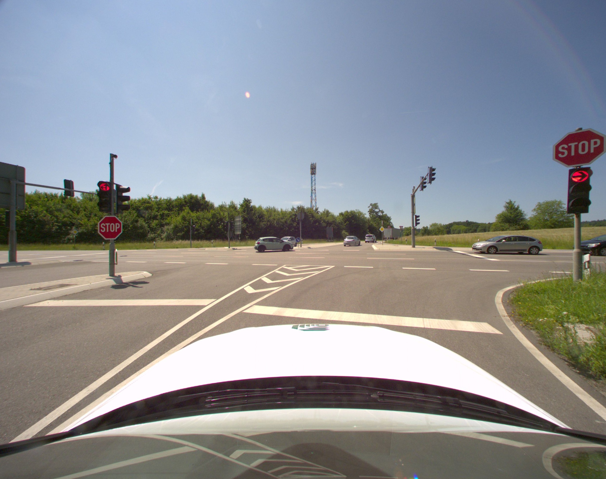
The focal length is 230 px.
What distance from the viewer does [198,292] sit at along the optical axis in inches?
254

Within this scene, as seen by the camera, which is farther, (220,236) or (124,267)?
(220,236)

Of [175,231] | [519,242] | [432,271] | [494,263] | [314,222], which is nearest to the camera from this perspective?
[432,271]

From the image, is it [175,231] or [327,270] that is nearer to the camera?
[327,270]

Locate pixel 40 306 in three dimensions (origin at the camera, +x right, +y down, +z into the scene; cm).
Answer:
(-630, 158, 535)

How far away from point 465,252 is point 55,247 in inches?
2161

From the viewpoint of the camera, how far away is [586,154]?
578 cm

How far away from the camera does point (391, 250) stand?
72.8 feet

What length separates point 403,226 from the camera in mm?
38443

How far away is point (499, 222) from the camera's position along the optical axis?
71.0m

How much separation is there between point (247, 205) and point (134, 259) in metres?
40.5

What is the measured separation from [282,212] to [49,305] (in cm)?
5736

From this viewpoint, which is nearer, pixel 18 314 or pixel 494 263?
pixel 18 314

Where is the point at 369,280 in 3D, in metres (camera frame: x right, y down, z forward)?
(2.24, 1.50, 8.17)

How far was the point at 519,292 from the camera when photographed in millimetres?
6033

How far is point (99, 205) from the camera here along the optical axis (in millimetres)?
45808

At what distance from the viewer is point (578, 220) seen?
75.7 metres

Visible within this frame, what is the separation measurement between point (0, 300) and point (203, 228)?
46.6m

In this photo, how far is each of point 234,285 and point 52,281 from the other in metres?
7.35

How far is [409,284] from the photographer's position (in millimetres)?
7375

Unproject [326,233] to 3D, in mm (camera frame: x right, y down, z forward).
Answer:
(5844, -1443, 69175)

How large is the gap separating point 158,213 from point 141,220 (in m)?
4.13

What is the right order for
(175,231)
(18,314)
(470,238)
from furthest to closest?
(175,231) > (470,238) > (18,314)
